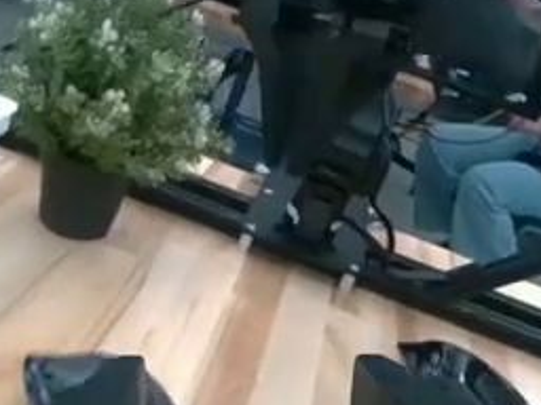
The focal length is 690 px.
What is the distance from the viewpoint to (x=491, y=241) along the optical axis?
211.3 centimetres

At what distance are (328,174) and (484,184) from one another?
5.051ft

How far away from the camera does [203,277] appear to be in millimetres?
608

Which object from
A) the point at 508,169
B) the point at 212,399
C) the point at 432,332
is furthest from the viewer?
the point at 508,169

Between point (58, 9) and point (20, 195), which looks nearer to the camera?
point (58, 9)

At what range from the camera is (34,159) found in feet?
2.31

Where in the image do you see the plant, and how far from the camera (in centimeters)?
(108, 66), 49.8 centimeters

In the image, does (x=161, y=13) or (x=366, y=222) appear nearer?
(x=161, y=13)

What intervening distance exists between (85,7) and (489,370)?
1.386ft

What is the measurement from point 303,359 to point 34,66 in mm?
305

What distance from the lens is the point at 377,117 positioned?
63.7 centimetres

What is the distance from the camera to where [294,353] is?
0.55 meters

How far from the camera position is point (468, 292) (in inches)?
26.86

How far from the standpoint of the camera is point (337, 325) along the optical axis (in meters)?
0.61

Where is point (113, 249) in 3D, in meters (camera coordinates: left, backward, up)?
(0.140, -0.596, -0.042)

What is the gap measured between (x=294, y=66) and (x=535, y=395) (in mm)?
391

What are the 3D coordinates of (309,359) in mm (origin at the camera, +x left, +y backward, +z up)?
(-30, -547, -127)

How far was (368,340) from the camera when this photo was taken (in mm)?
605
